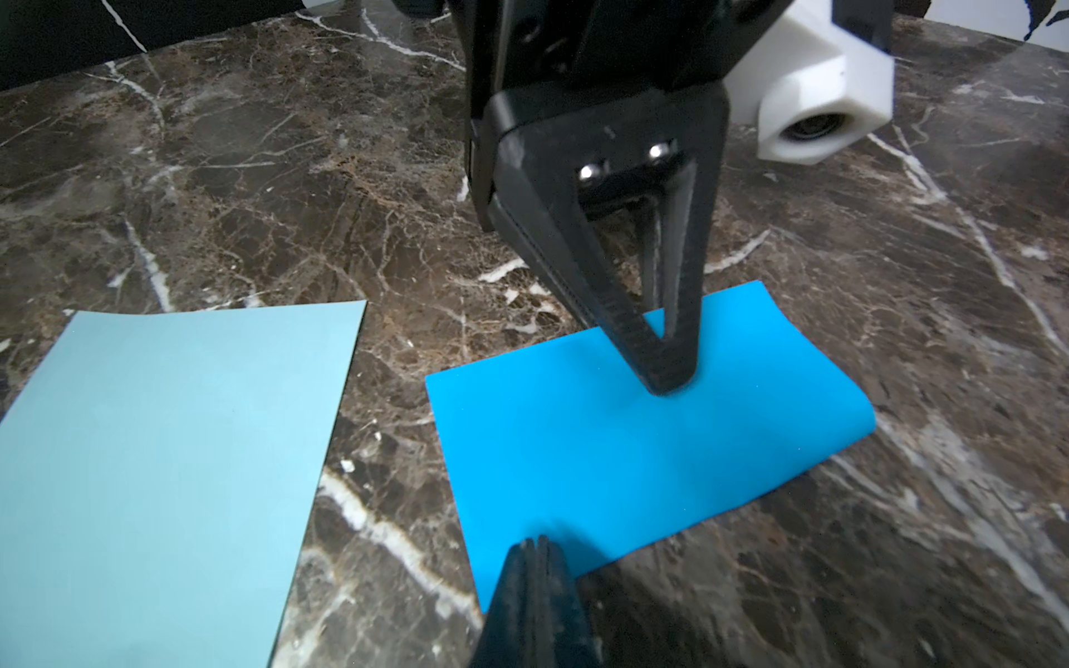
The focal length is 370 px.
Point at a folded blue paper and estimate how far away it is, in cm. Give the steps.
Location: (578, 451)
Edges: (453, 494), (850, 379)
Span in pixels = sqrt((850 - 453)^2 + (494 - 379)^2) = 413 px
Actual span: about 12.3 cm
Distance = focal length * actual span / span in pixels = 370 * 12.3 / 413 = 11.0 cm
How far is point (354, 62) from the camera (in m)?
0.300
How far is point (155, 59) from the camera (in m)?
0.323
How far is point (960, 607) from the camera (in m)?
0.092
